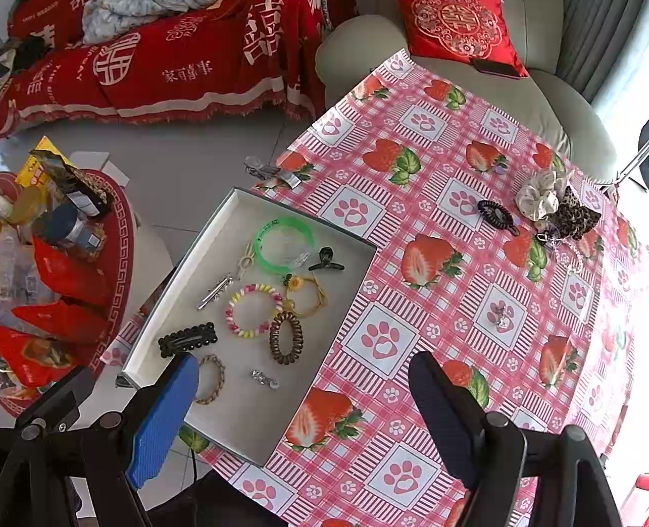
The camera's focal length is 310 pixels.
Input: Distance between the point at (205,160) and the point at (552,315) please
Measure in cm. Tell me briefly.
Output: Somewhere around 122.5 cm.
Input: quick q: the point at (405,424) under 80 cm from the cam? (Y/N)
Output: Y
Input: How far is the point at (179,40) from me, looking through this camera? Measure in cm. Tell me briefly.
Output: 83.5 cm from the camera.
Input: The point at (179,40) and the point at (322,249): distance? Measure in cm. Tell me briefly.
Output: Roughly 106.5 cm in a straight line.
